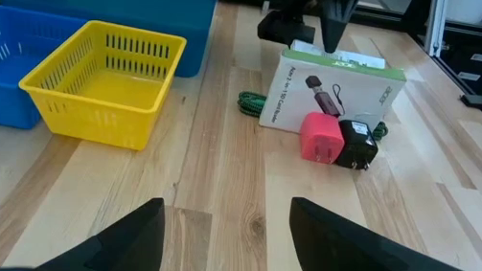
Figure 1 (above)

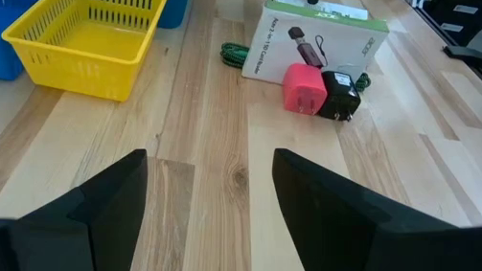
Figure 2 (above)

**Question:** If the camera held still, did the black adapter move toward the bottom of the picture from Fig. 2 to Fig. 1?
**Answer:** yes

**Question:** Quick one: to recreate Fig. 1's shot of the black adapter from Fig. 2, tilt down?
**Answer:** no

